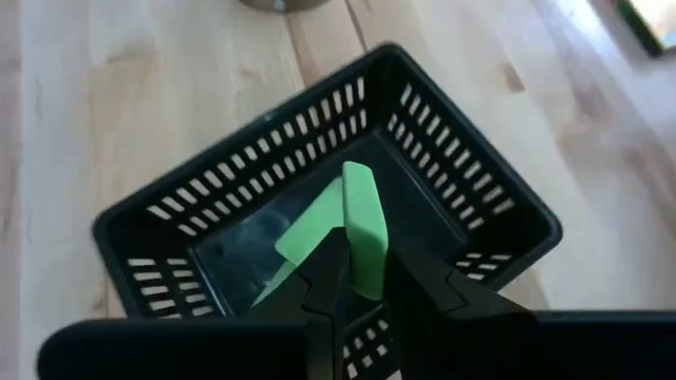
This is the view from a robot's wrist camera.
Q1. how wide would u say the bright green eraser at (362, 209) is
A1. 1.1cm

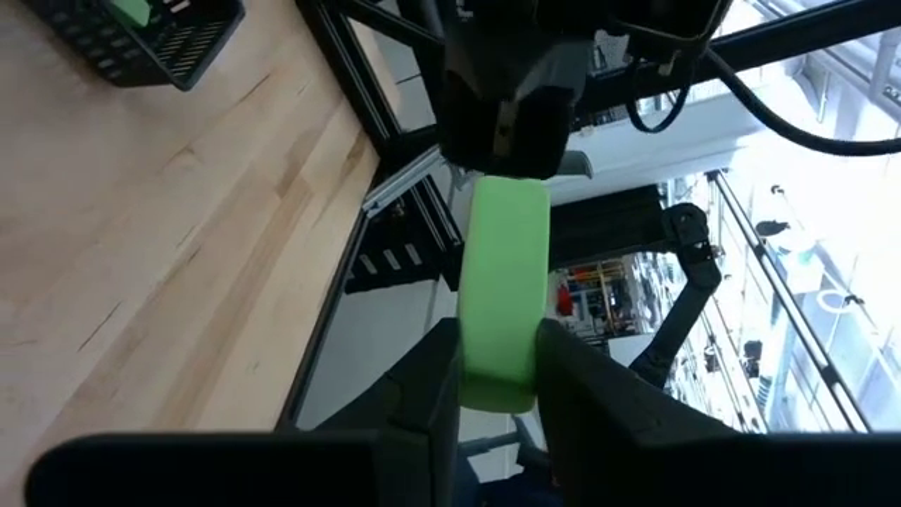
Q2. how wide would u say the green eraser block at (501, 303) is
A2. 2.0cm

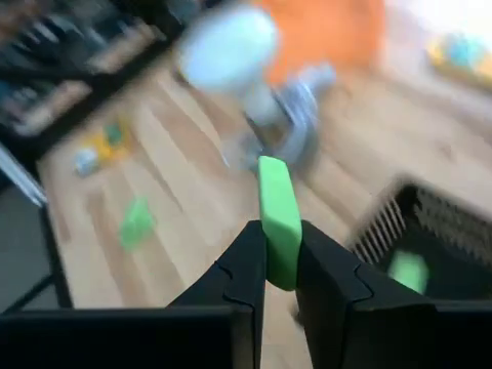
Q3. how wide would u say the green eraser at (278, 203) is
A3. 1.1cm

